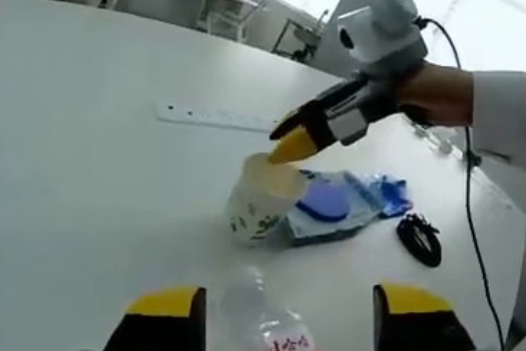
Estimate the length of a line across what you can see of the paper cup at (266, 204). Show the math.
Actual size ≈ 5.4 cm
Edges: (234, 188), (286, 214)
Apparent size = √((286 - 234)² + (214 - 188)²) = 58 px
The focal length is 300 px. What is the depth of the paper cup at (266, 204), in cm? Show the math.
Distance from the camera = focal length × actual size / apparent size = 300 × 5.4 / 58 = 27.9 cm
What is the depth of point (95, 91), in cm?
38.6
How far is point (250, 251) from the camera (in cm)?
30.5
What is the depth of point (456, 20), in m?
2.25
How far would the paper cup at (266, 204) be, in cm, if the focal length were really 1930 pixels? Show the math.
Distance from the camera = focal length × actual size / apparent size = 1930 × 5.4 / 58 = 179.7 cm
